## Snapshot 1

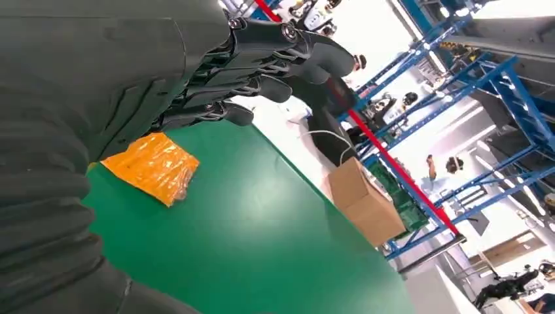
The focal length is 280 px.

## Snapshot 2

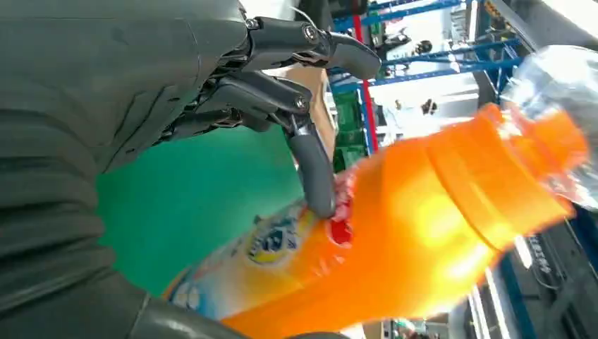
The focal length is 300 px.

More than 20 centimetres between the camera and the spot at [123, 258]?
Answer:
Yes
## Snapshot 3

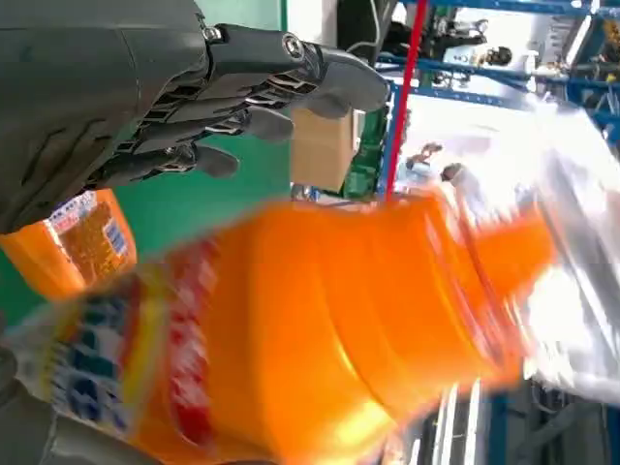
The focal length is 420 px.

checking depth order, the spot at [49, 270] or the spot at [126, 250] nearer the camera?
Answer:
The spot at [49, 270].
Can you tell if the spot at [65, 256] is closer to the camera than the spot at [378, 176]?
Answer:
Yes
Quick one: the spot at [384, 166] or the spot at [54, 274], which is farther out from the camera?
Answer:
The spot at [384, 166] is deeper.
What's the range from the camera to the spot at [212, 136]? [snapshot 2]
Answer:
Roughly 53.3 centimetres from the viewpoint.
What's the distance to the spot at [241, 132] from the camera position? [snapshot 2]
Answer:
It's 63.4 centimetres away.
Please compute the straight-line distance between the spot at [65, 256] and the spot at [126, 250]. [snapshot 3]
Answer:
Around 6.4 centimetres.
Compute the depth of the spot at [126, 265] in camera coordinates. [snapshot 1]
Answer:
It's roughly 26.9 centimetres from the lens.
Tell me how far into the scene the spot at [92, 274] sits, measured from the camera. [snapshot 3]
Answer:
30.6 centimetres.
